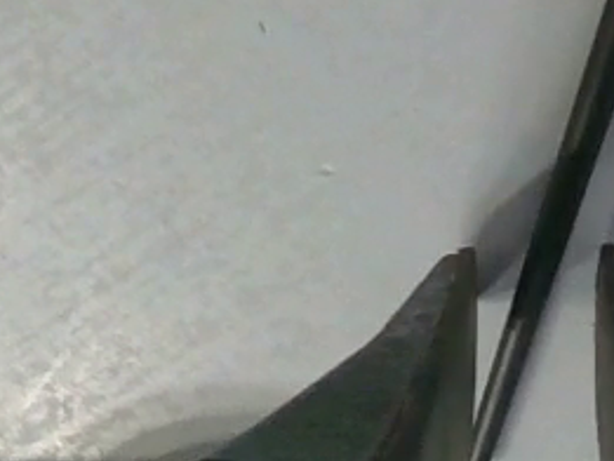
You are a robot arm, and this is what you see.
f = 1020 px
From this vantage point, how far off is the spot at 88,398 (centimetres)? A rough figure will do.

18

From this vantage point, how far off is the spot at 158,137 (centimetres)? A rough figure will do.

15

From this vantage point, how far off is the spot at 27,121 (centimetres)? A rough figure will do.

16

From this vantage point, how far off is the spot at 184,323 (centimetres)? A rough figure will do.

17

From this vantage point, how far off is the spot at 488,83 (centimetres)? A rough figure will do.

14

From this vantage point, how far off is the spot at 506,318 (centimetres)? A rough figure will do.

15

